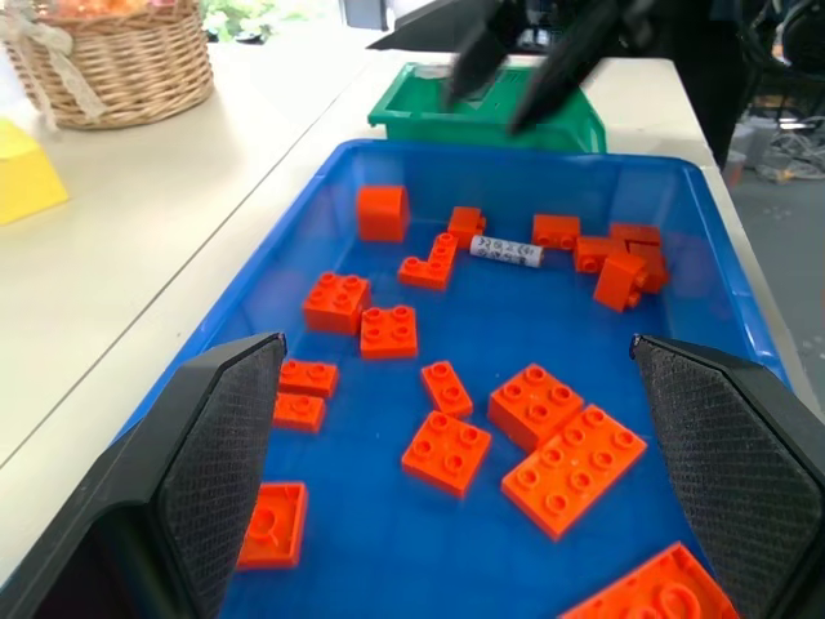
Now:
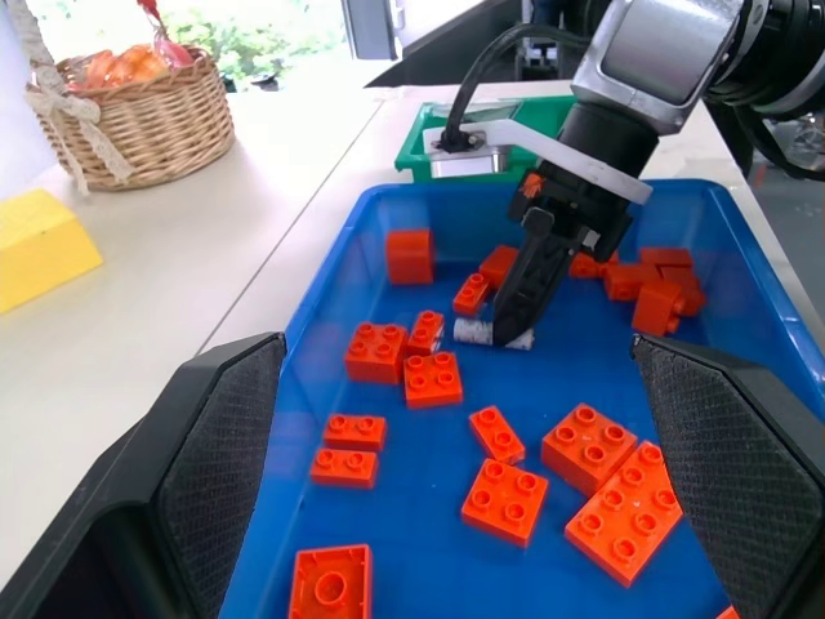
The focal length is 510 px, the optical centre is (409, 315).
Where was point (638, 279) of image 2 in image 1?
[605, 252]
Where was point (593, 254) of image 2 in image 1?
moved
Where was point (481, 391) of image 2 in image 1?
[436, 346]
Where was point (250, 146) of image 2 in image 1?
[229, 97]
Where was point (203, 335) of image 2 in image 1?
[163, 277]
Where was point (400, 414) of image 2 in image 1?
[353, 363]
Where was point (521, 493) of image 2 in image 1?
[462, 445]
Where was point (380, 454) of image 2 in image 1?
[329, 400]
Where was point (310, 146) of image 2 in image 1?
[293, 101]
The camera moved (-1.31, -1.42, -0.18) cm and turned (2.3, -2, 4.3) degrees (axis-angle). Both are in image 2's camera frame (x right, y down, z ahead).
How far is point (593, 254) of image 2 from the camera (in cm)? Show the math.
In image 1: it moved, so can't triangulate
Depth by eye: about 26.2 cm
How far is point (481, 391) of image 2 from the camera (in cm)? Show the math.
In image 1: (436, 346)
Lens distortion: small
Without the rotation = (436, 346) rotated by (-2.3, 2, -4.3) degrees = (457, 364)
Parallax in y = 364 - 391 = -27 px
Pixels from centre = 364 - 315 = 49 px
Depth = (focal length * move down - pixels from centre * move ahead) / parallax = (510 * (-1.42) - 49 * (-0.18)) / (-27) = (-724.2 - (-8.82)) / (-27) = -715.38 / (-27) = 26.5 cm
